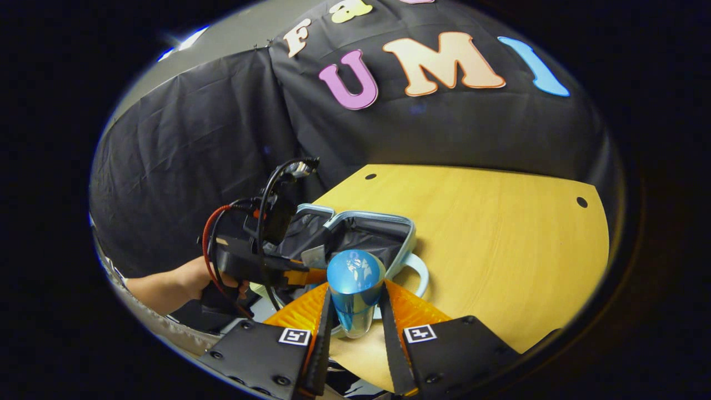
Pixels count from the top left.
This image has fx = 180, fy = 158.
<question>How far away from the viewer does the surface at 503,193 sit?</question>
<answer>421mm</answer>
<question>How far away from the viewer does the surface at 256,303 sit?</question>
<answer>1136mm</answer>
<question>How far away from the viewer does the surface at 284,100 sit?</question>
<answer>885mm</answer>
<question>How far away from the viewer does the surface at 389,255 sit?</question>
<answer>397mm</answer>
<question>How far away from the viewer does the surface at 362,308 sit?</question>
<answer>106mm</answer>
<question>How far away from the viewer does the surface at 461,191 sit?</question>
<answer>513mm</answer>
